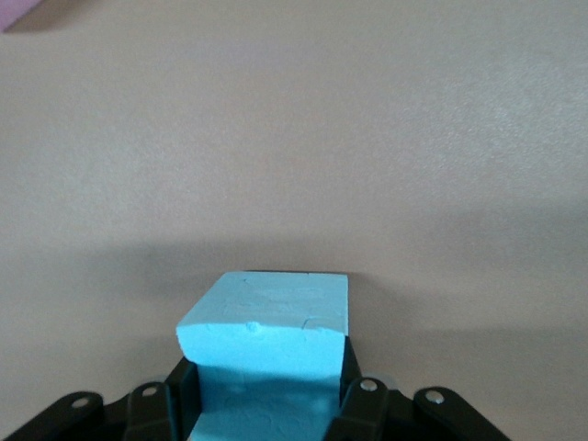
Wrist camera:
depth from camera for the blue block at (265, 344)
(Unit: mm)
119
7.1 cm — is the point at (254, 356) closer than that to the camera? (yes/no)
No.
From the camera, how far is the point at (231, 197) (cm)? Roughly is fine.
19
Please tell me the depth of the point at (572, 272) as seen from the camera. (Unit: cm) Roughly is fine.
17
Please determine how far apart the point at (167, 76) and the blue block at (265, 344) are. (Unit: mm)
154
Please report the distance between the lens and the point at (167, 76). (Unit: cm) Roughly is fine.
19
